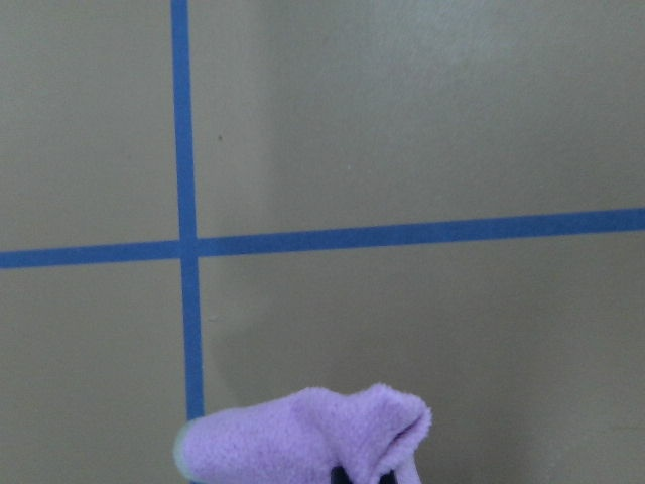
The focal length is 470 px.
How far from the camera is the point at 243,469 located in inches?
7.06

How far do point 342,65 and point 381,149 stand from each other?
0.156 ft

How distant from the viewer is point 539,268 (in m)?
0.215

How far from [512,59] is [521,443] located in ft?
0.587

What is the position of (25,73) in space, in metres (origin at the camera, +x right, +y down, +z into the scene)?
(-0.172, -0.097, 0.268)

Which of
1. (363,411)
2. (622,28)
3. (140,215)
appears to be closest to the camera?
(363,411)

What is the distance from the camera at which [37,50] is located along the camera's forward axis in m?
0.267

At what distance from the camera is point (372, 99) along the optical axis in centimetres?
23.1

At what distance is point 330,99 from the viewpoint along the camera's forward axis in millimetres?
235

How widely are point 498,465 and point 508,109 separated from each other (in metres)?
0.167

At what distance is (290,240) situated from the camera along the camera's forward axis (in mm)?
238

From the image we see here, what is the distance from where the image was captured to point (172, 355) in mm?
249

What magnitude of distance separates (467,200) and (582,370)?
0.093m

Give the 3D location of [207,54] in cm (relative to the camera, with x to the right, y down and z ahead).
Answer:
(-6.2, -9.9, 24.8)

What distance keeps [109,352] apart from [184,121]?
5.21 inches

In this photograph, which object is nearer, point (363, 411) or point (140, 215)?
point (363, 411)

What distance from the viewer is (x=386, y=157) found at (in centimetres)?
22.9

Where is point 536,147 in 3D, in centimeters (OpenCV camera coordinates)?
(9.9, -4.3, 21.6)

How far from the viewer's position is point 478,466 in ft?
0.720

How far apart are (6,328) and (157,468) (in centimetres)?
11.9

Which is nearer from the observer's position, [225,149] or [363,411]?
[363,411]

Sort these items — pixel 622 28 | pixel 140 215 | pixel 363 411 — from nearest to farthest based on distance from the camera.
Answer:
pixel 363 411 < pixel 622 28 < pixel 140 215

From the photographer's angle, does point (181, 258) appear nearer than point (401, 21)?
No
